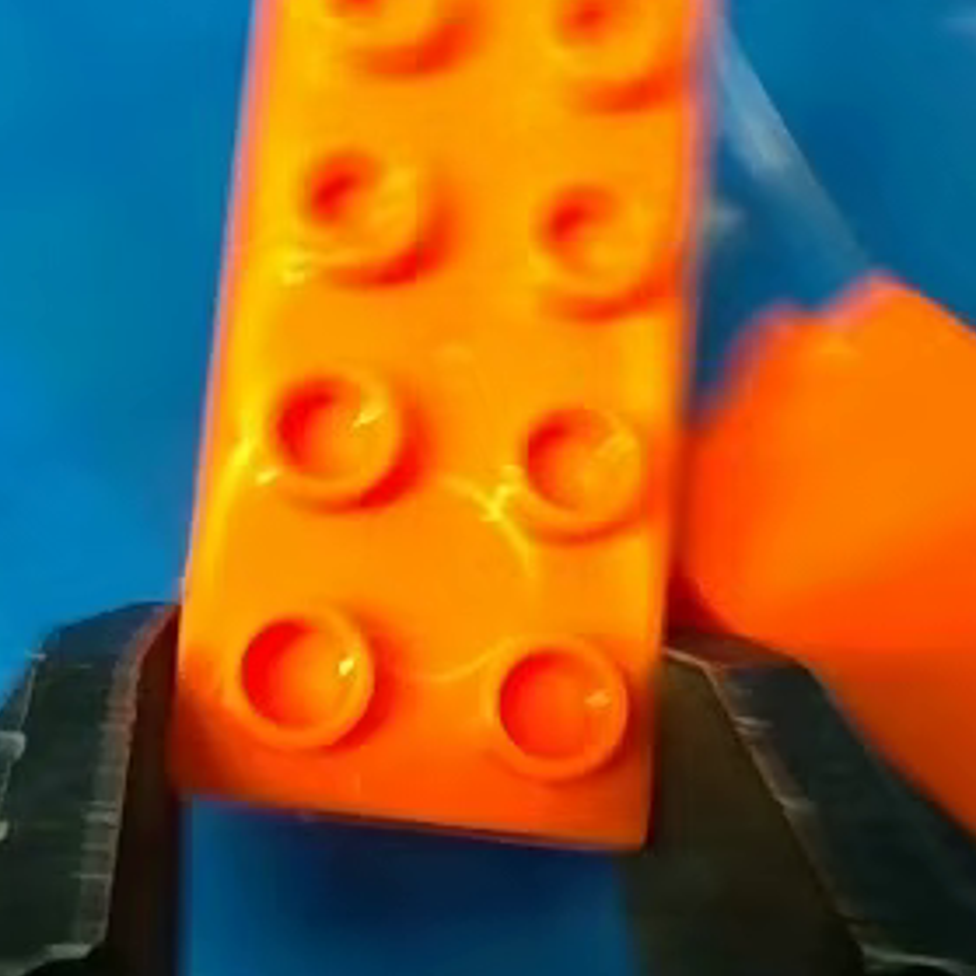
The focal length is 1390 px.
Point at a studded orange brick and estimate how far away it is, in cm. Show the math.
Position in the image: (425, 589)
Opposite edges: (216, 351), (678, 409)
Size in the image = sqrt((678 - 216)^2 + (409 - 351)^2) = 466 px
Actual size ≈ 3.3 cm
Distance from the camera = focal length * actual size / size in the image = 1390 * 3.3 / 466 = 9.8 cm
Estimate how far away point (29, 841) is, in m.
0.071
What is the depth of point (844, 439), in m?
0.089
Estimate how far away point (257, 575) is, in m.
0.095
